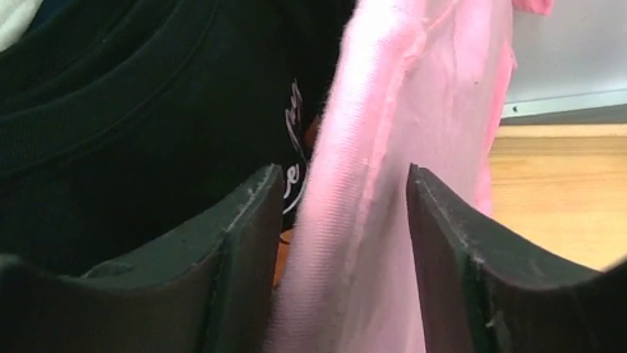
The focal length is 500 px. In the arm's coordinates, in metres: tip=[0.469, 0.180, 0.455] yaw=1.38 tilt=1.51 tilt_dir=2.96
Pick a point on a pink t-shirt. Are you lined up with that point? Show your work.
Pink t-shirt: pixel (355, 244)
Spot straight below the gripper: (343, 177)
Offset right in the image ≈ 0.004 m
Offset up in the image ≈ -0.023 m
Image right, in the arm's axes = (cos(yaw), sin(yaw)) = (cos(1.38), sin(1.38)) = (0.190, 0.982)
Image up, in the arm's axes = (-sin(yaw), cos(yaw)) = (-0.982, 0.190)
Move = offset right * image right + offset up * image up = 0.004 * (0.190, 0.982) + (-0.023) * (-0.982, 0.190) = (0.023, 0.000) m
Target = tip + move = (0.469, 0.180) + (0.023, 0.000) = (0.492, 0.180) m
Length of the move = sqrt(0.023^2 + 0.000^2) = 0.023 m
Lined up (within 0.02 m)? 0.023 >= 0.02, so no
